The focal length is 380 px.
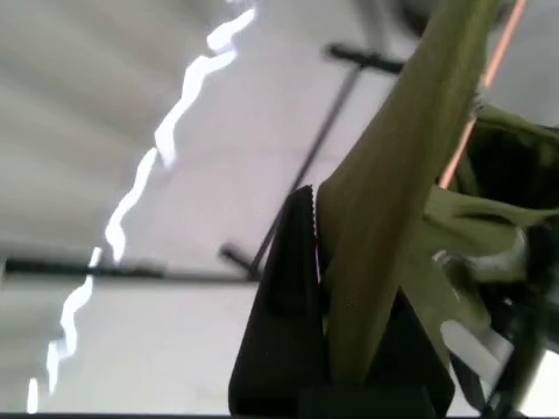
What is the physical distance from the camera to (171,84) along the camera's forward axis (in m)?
1.350

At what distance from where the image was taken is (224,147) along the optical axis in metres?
1.302

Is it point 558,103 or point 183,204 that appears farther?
point 183,204

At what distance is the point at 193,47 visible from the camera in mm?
1336

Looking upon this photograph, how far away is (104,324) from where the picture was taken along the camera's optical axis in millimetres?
1358

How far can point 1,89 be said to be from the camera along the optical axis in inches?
37.36

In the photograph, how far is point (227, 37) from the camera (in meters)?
1.390

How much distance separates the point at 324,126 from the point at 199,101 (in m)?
0.501

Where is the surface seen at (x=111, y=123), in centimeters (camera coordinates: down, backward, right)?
(-27.7, -122.6, -54.4)

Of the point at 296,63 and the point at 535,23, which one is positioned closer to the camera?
the point at 535,23

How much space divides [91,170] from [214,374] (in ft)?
2.535

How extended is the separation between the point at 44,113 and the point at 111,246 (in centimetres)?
53.3

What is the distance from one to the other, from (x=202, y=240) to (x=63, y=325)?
65.5 cm

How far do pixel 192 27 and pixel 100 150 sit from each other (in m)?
0.522

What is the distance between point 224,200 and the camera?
126.0cm

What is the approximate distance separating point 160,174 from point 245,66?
49.3 centimetres

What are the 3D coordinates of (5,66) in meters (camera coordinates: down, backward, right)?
(-0.354, -0.936, -0.680)

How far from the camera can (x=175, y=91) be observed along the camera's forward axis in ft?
4.495

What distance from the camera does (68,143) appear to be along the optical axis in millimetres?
1156

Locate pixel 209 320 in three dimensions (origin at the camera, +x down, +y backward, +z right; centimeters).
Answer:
(34.9, -118.7, -22.0)
